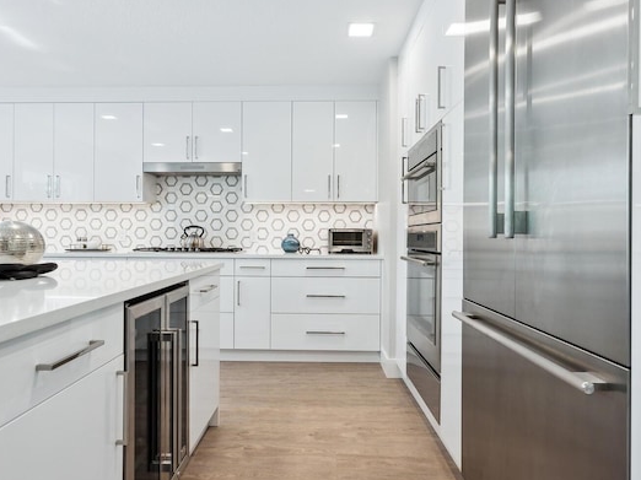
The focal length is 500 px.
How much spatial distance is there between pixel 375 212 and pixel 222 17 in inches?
90.2

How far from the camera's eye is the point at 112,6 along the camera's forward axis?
288 cm

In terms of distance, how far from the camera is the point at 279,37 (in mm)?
3370

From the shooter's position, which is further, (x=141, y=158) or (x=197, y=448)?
(x=141, y=158)

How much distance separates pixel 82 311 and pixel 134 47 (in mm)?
3042

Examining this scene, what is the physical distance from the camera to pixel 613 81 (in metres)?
0.97

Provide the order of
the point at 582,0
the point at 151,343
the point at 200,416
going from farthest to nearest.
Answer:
the point at 200,416, the point at 151,343, the point at 582,0

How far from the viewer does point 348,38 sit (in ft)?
11.2

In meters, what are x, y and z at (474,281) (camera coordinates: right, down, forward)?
(0.55, 0.15, 1.81)

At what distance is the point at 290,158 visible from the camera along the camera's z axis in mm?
4425

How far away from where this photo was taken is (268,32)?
3.28m

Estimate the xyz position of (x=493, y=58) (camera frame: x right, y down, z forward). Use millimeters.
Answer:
(491, -518, 1438)

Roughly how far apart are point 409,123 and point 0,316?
2.75 metres

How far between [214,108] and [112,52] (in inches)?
41.1

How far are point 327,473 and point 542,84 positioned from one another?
68.6 inches

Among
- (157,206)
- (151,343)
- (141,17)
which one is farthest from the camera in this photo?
(157,206)

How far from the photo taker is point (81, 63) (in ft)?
12.6

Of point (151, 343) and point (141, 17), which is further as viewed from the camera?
point (141, 17)

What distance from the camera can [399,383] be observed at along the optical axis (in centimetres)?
358

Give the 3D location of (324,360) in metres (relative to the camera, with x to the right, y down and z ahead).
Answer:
(0.03, 1.01, 4.21)

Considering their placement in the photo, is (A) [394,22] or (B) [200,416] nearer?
(B) [200,416]

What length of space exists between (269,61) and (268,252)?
1799 millimetres

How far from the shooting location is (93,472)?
1161 mm
